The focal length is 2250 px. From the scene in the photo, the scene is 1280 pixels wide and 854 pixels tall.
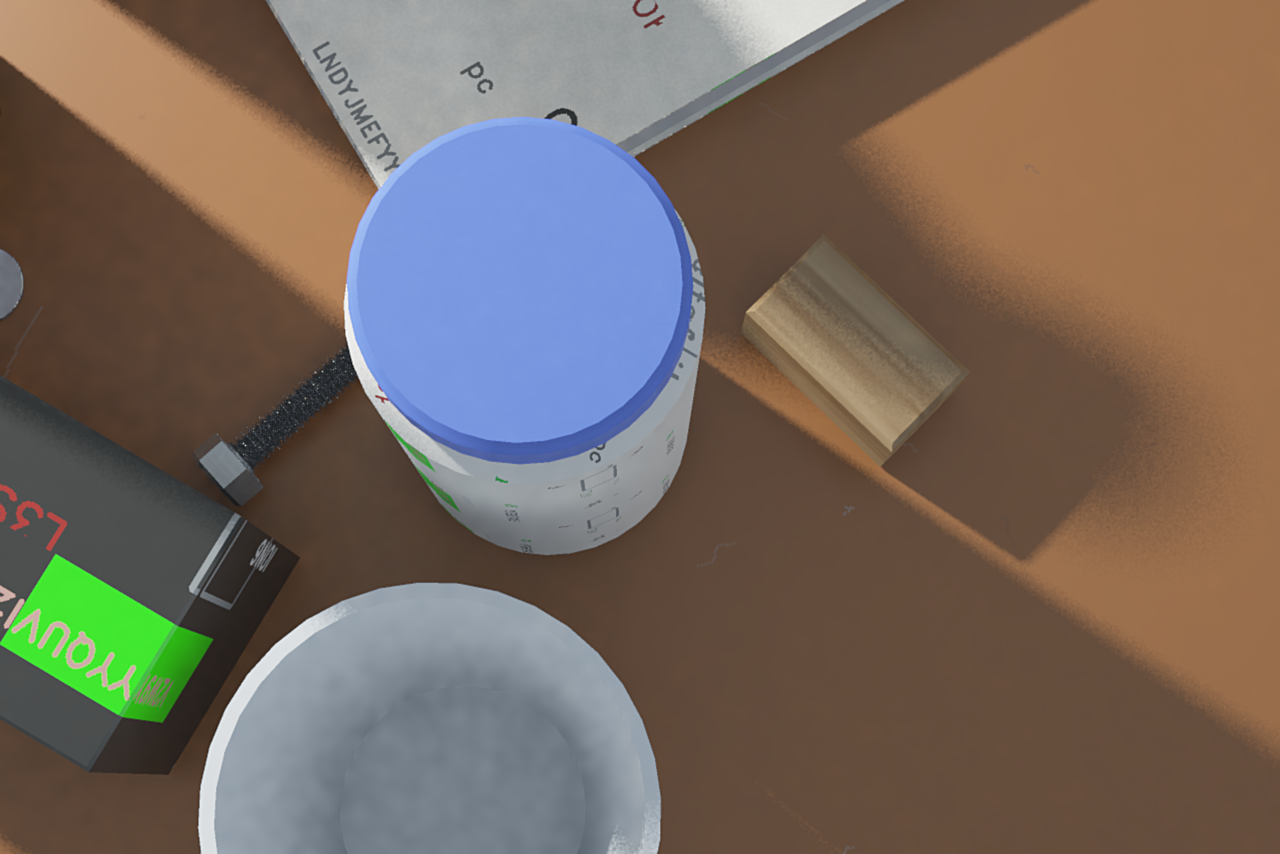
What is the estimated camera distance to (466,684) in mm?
535

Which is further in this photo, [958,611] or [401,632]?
[958,611]

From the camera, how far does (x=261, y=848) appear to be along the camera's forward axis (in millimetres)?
472

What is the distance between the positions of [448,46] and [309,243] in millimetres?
60

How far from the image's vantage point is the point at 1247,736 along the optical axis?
54.0 cm

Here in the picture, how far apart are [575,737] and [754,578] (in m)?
0.061

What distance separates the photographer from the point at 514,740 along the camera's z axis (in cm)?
53.5

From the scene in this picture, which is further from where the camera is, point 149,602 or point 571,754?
point 571,754

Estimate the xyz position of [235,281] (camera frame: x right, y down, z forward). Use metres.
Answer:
(-0.100, -0.036, 0.557)

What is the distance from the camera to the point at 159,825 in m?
0.536

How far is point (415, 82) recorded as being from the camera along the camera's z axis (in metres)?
0.545

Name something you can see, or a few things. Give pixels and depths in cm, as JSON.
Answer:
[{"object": "bolt", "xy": [271, 431], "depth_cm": 53.9}]

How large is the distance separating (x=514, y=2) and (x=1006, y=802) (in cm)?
22.7

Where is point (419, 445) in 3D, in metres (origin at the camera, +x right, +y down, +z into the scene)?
(-0.041, 0.003, 0.416)

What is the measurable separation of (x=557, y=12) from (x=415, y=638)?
0.531ft

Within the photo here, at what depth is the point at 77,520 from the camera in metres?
0.465

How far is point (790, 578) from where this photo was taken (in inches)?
21.47

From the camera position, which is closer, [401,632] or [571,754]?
[401,632]
